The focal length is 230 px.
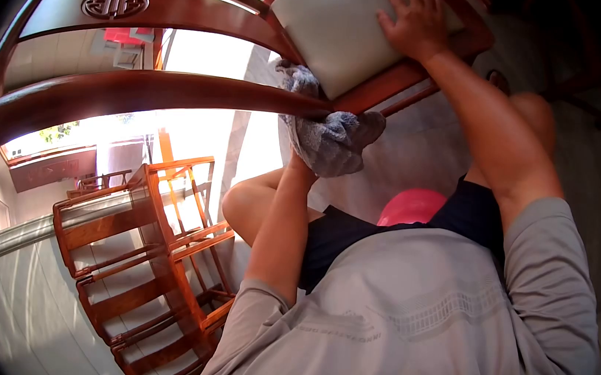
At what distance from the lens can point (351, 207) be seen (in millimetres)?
897

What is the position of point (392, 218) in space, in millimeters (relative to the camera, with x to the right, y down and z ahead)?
(289, 97, 672)

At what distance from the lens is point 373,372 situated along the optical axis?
0.495 ft

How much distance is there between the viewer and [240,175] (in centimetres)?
115.0

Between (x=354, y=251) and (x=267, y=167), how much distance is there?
0.78m

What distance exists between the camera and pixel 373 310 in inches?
9.03

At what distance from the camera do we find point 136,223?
3.620 ft

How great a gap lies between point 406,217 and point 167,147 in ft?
5.37

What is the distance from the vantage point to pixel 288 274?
37.1 centimetres

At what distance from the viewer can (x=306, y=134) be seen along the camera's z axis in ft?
1.25

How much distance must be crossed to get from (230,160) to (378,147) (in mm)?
769

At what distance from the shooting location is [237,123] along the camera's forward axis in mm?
1107

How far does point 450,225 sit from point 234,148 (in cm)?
105.8

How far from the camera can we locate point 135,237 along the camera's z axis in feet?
3.67

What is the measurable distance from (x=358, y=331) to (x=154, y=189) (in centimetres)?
105.4

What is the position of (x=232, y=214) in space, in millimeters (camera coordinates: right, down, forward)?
(-147, 57, 476)

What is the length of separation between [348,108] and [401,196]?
499 millimetres

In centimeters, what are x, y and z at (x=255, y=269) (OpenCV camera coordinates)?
(-7.7, 13.7, 36.1)
